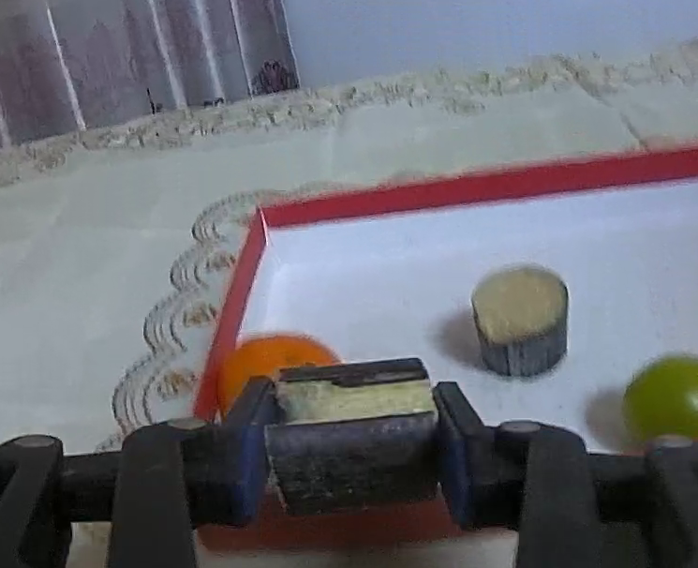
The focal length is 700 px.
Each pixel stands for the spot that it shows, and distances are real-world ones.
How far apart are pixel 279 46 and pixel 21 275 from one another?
1.03 metres

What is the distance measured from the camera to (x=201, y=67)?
1211mm

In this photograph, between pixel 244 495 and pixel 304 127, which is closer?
pixel 244 495

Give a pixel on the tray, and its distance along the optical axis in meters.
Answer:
(527, 176), 0.341 meters

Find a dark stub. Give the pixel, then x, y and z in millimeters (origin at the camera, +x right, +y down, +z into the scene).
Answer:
[350, 457], at (0, 34, 132)

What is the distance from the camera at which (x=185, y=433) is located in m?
0.10

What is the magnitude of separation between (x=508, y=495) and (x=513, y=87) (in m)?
0.52

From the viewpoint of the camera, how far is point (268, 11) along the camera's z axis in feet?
4.21

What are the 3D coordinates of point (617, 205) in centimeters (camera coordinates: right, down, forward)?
(13.9, -3.9, 34.1)

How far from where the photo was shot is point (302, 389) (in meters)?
0.14

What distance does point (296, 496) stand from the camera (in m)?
0.14

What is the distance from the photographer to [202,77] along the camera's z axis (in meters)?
1.22

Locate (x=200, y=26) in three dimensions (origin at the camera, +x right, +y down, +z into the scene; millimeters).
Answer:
(-272, -462, 1185)

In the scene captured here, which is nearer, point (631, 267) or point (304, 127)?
point (631, 267)

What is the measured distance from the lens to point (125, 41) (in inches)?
39.02

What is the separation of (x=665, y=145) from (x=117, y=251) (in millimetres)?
360

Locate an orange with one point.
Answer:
[274,362]

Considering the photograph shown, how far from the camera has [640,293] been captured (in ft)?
0.95

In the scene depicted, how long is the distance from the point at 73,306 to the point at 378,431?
28.2 cm

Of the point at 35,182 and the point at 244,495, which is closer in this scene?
the point at 244,495
